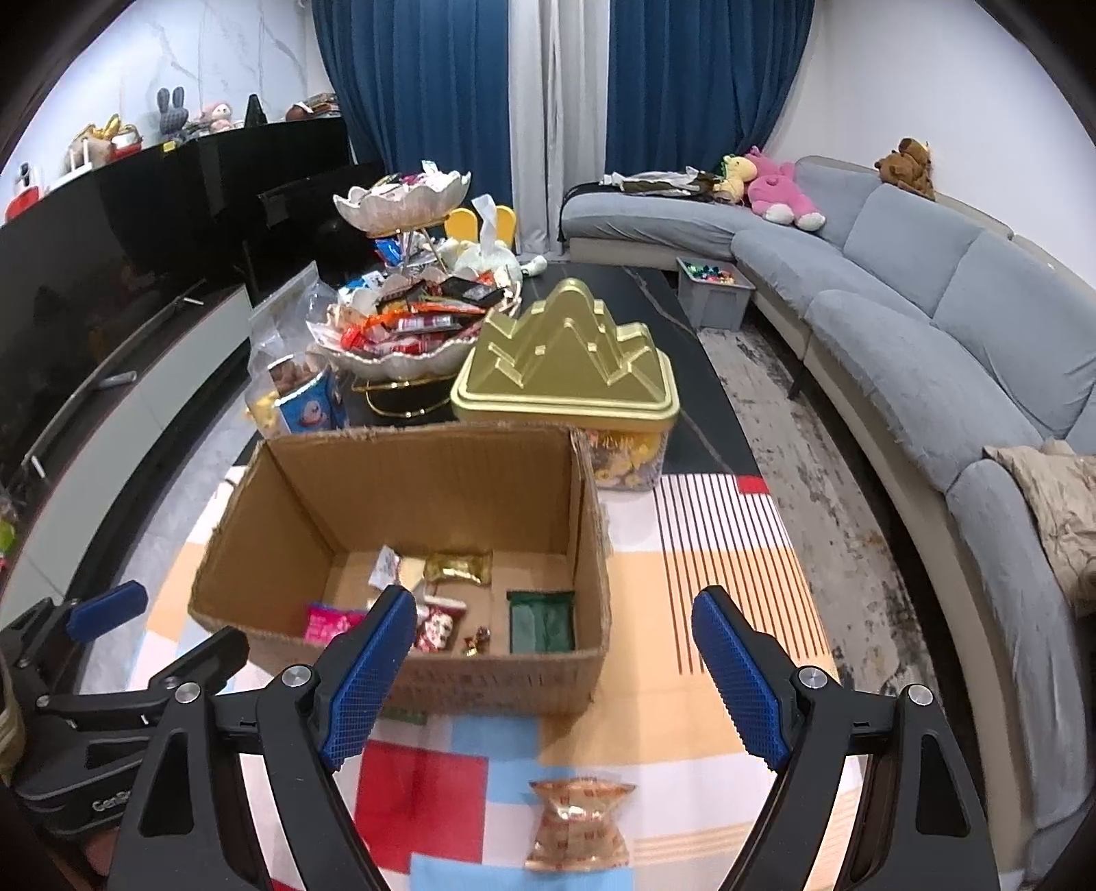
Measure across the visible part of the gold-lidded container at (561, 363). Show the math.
Physical size ≈ 19.0 cm
Edges: (482, 331), (673, 424)
Size in the image = √((673 − 482)² + (424 − 331)²) = 212 px
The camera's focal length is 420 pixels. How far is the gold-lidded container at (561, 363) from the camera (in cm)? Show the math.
Depth = focal length × physical size / size in the image = 420 × 19.0 / 212 = 37.6 cm
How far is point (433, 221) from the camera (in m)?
0.484
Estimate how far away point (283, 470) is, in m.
0.278
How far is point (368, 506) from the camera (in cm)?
31.2
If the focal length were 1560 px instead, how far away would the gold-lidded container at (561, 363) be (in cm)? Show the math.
Depth = focal length × physical size / size in the image = 1560 × 19.0 / 212 = 139.8 cm
